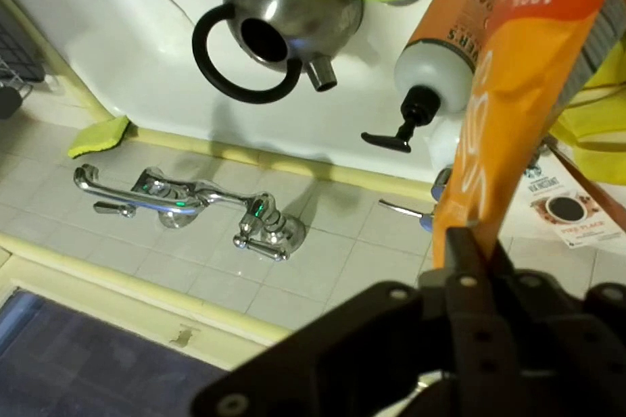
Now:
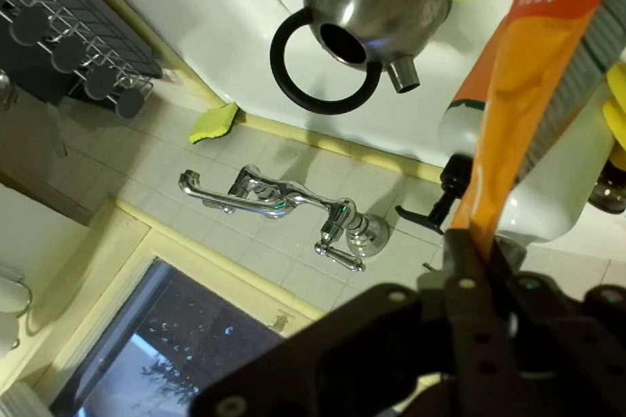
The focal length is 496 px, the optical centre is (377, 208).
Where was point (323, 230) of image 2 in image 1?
[242, 223]
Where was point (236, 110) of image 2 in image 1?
[127, 123]
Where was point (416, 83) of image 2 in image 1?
[334, 81]
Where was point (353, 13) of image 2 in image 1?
[277, 9]
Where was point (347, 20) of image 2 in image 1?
[271, 15]
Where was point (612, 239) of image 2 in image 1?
[514, 215]
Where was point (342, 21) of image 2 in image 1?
[266, 16]
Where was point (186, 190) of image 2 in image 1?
[83, 185]
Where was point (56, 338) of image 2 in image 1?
out of view
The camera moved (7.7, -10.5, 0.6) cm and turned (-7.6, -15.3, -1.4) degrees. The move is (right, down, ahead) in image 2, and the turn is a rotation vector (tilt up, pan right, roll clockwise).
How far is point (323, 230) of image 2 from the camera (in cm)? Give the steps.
In image 1: (242, 223)
Lens distortion: small
Without the rotation = (242, 223) rotated by (7.6, 15.3, 1.4) degrees = (378, 156)
Disparity in y = 156 - 230 = -74 px
Pixels from centre = 156 - 208 = -52 px
Depth = (focal length * move down - pixels from centre * move ahead) / disparity = (496 * (-10.5) - (-52) * 0.6) / (-74) = (-5208 - (-31.2)) / (-74) = -5176.8 / (-74) = 70.0 cm
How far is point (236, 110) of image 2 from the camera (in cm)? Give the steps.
In image 1: (127, 123)
Lens distortion: small
Without the rotation = (127, 123) rotated by (7.6, 15.3, 1.4) degrees = (274, 60)
Disparity in y = 60 - 110 = -50 px
Pixels from centre = 60 - 208 = -148 px
Depth = (focal length * move down - pixels from centre * move ahead) / disparity = (496 * (-10.5) - (-148) * 0.6) / (-50) = (-5208 - (-88.8)) / (-50) = -5119.2 / (-50) = 102.4 cm
